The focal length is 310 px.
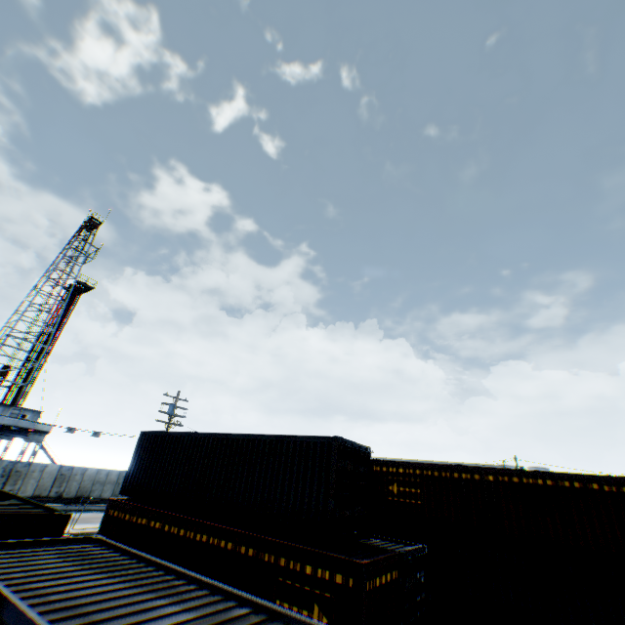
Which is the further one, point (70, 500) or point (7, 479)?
point (70, 500)

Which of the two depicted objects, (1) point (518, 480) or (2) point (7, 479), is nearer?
(1) point (518, 480)

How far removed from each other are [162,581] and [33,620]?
7.42ft

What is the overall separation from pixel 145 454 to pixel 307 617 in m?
14.8

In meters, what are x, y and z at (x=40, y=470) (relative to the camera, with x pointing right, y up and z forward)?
(-26.04, -15.10, 29.92)

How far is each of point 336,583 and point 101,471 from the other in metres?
36.9

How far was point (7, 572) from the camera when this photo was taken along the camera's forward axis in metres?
4.75

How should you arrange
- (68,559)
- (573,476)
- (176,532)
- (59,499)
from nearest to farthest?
(68,559)
(176,532)
(573,476)
(59,499)

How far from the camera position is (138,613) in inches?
157

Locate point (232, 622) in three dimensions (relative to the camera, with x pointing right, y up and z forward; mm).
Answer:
(-1030, -4011, 4043)

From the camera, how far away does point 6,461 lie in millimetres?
28109

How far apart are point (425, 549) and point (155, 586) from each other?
9.79 metres

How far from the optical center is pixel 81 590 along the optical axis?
4406 mm

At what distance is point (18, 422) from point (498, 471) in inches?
1671

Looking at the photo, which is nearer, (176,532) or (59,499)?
(176,532)

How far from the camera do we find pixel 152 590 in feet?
15.6

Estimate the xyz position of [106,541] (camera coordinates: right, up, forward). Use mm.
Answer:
(-4448, -4955, 6762)

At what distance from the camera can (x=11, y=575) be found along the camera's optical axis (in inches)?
182

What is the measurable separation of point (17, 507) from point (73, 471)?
94.5 feet

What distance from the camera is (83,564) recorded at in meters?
5.49

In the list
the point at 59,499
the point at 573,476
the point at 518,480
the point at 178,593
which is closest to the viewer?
the point at 178,593

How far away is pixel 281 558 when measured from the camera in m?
8.69

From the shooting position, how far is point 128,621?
3.71 meters
